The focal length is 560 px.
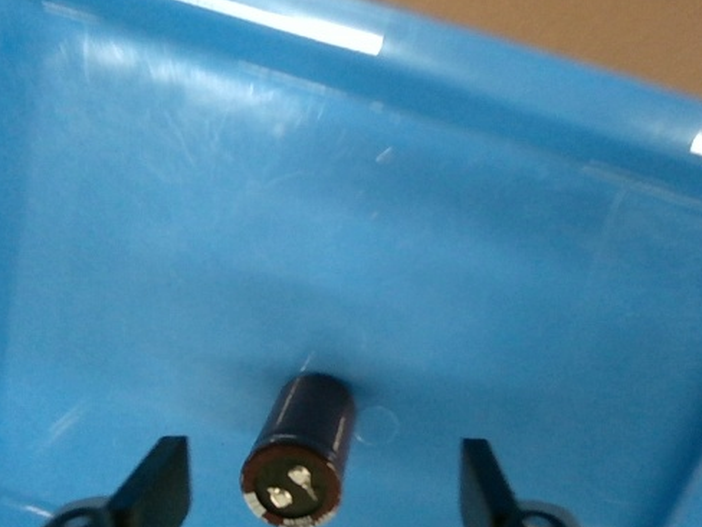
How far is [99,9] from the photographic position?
17.2cm

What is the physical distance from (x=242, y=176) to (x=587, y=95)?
107 millimetres

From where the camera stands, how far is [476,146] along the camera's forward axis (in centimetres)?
17.5

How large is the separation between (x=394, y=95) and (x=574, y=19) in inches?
2.28

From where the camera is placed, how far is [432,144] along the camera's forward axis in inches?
6.96

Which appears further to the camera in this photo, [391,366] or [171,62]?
[391,366]

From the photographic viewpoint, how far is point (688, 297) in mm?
181

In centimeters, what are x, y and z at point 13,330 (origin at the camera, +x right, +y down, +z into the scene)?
(-12.7, 2.5, 21.1)

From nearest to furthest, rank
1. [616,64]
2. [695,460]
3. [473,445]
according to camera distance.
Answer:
[473,445]
[616,64]
[695,460]

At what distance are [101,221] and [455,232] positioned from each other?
0.122m

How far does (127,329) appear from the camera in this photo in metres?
0.205

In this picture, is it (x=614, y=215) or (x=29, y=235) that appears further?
(x=29, y=235)

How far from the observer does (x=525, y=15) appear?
6.53 inches

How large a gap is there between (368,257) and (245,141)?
56 millimetres

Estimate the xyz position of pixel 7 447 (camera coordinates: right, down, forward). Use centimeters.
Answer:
(-13.9, 7.4, 22.5)

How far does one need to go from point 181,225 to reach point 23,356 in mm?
85

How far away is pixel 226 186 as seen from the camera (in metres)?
0.187

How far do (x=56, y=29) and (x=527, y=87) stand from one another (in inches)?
5.80

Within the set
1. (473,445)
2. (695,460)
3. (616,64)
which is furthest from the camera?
(695,460)

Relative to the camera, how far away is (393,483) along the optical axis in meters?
0.211

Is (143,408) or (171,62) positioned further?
(143,408)

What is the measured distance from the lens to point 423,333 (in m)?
0.194

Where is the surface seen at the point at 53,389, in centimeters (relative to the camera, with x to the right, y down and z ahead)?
(-11.5, 4.9, 21.6)
